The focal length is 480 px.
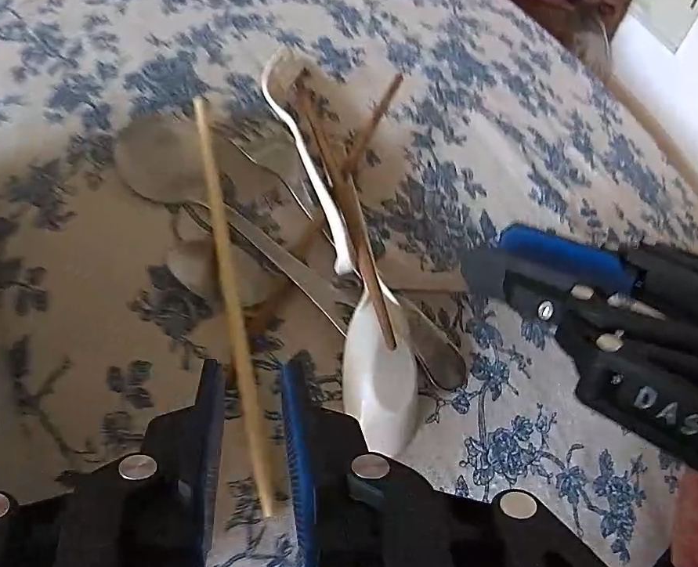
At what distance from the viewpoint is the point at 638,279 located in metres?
0.17

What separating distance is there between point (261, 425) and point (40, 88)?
0.741 feet

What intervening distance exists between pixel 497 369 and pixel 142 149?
7.80 inches

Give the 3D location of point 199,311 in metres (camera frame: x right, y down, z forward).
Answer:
(-0.058, 0.011, 0.182)

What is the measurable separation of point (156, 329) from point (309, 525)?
123mm

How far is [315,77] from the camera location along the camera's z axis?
0.28m

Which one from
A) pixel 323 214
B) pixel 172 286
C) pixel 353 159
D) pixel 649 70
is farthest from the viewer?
pixel 649 70

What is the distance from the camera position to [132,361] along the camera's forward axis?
0.16 metres

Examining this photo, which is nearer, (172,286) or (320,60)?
(172,286)

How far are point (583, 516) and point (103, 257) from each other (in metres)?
0.24

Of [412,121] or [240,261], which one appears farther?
[412,121]

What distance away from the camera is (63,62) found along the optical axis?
0.24 metres

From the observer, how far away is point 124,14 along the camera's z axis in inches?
10.89

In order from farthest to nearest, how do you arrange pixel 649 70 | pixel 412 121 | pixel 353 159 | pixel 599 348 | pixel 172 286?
1. pixel 649 70
2. pixel 412 121
3. pixel 353 159
4. pixel 172 286
5. pixel 599 348

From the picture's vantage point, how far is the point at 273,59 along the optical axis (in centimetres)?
28.3

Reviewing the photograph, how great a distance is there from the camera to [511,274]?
16.3 cm

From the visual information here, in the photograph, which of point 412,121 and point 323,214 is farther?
point 412,121

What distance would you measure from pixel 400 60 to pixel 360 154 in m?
0.12

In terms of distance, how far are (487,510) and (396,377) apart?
0.322 feet

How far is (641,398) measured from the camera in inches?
4.14

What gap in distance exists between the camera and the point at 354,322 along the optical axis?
7.18 inches

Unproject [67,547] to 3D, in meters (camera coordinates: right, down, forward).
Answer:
(-0.038, 0.039, 0.052)

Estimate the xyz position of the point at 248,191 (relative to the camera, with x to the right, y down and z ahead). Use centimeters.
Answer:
(-4.7, -4.3, 22.0)
